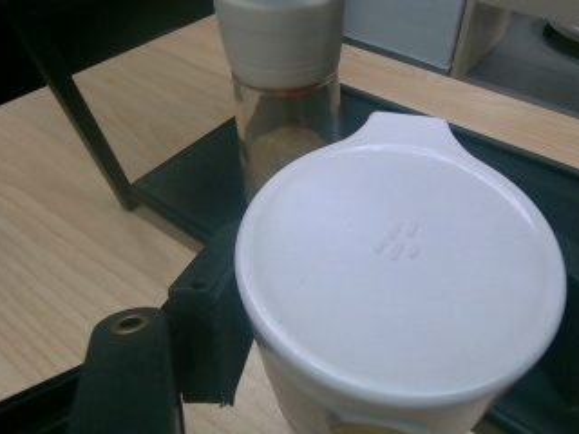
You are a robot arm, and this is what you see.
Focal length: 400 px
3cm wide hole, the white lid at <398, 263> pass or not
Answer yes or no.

no

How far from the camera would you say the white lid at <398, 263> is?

about 7.4cm

